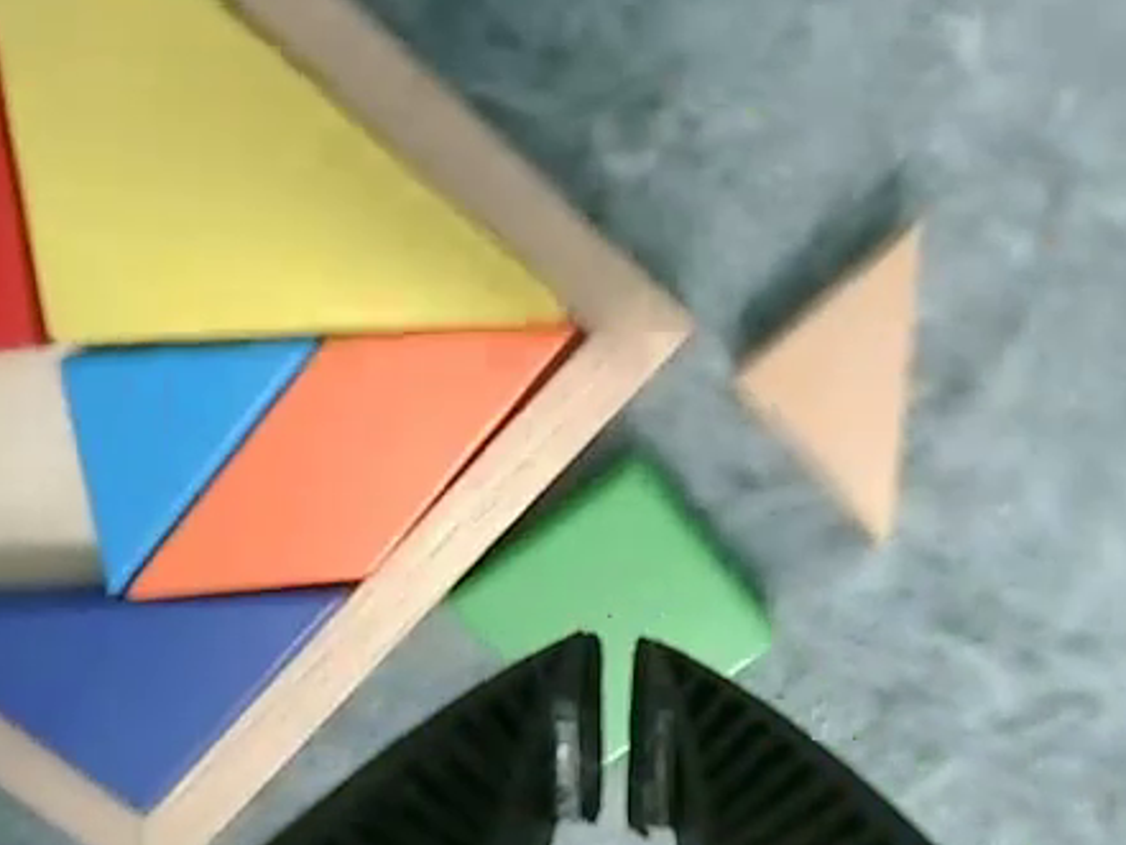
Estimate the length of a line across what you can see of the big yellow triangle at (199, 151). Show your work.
Physical size ≈ 4.7 cm
Edge pixels: (49, 323), (282, 58)
Apparent size = √((282 - 49)² + (323 - 58)²) = 353 px
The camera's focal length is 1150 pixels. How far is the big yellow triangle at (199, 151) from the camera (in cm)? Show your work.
Depth = focal length · physical size / apparent size = 1150 · 4.7 / 353 = 15.3 cm
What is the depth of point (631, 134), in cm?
16.2
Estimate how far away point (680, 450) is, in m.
0.173
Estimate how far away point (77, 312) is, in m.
0.154
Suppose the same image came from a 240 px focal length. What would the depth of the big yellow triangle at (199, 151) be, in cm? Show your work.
Depth = focal length · physical size / apparent size = 240 · 4.7 / 353 = 3.2 cm
